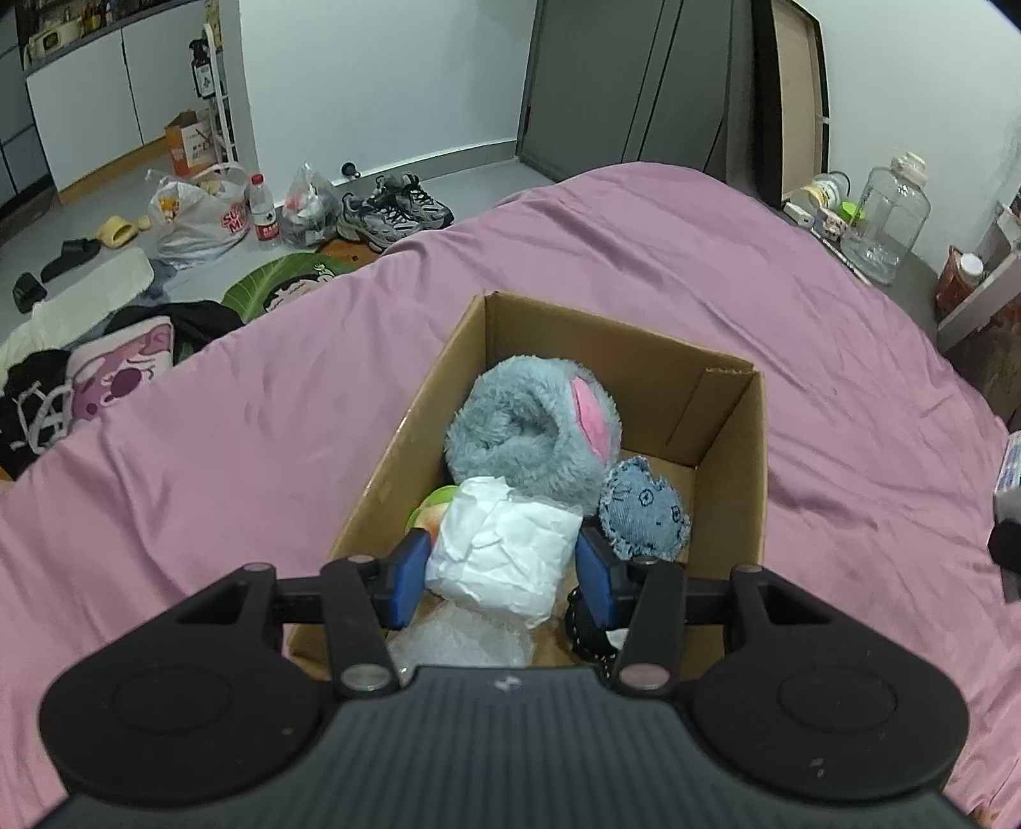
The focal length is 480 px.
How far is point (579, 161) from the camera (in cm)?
131.5
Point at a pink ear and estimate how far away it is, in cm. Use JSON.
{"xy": [590, 416], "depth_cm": 21.6}
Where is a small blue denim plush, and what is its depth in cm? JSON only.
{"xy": [643, 516], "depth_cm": 22.4}
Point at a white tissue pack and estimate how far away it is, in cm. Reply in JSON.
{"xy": [501, 551], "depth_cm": 13.3}
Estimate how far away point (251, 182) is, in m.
0.918
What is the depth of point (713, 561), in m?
0.198
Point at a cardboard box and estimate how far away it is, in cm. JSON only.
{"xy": [689, 404], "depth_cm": 24.3}
